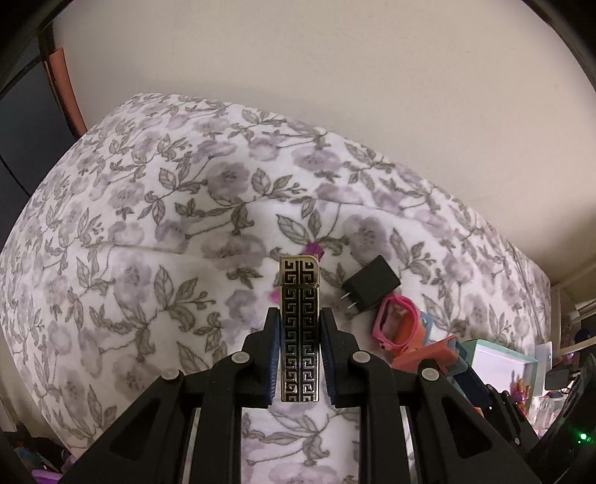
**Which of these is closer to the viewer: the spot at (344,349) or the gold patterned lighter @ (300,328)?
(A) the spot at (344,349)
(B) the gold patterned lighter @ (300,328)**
(A)

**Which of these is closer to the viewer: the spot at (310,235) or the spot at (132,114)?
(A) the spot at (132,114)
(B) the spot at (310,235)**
(B)

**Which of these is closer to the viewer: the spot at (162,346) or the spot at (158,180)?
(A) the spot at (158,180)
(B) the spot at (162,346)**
(B)

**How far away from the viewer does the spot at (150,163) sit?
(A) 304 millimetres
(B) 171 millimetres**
(A)

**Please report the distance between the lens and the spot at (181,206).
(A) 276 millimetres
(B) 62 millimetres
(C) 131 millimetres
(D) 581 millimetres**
(A)

